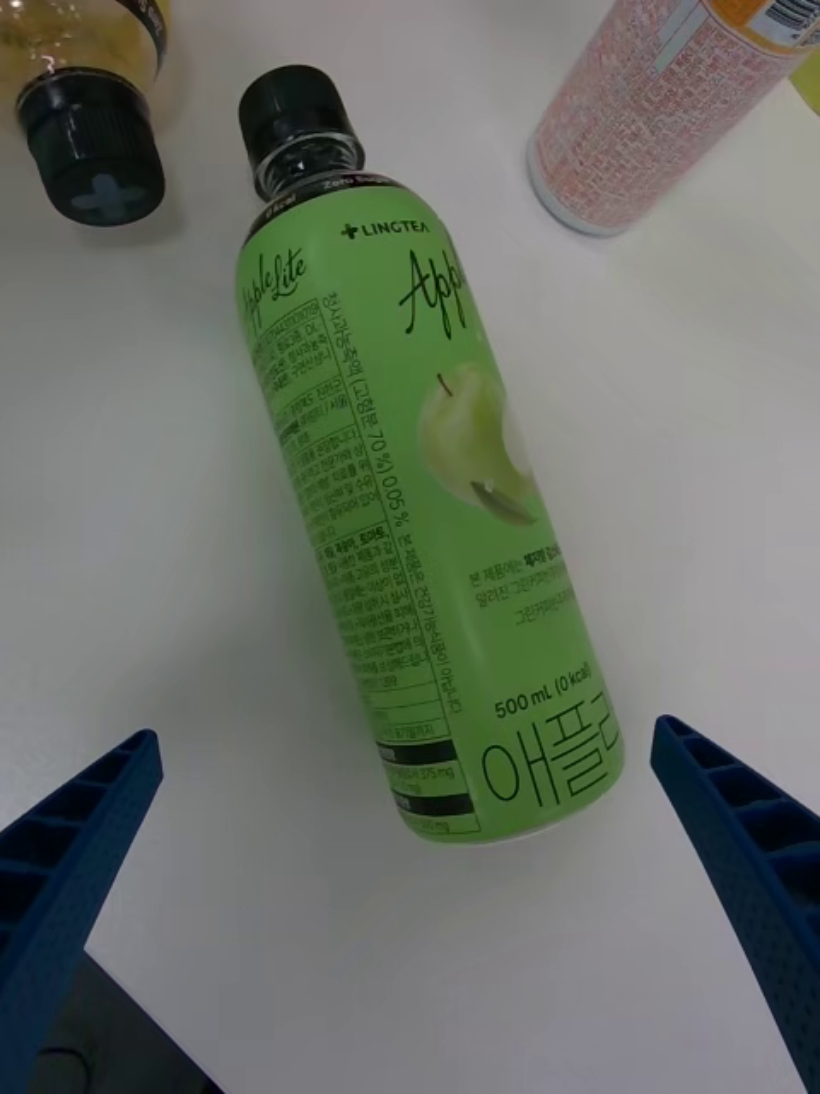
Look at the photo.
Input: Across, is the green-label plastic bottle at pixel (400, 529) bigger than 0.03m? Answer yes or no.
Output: yes
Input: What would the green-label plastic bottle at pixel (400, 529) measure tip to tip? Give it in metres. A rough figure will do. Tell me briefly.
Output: around 0.20m
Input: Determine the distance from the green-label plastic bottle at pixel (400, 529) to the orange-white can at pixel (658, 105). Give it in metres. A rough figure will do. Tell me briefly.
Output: About 0.15m apart.
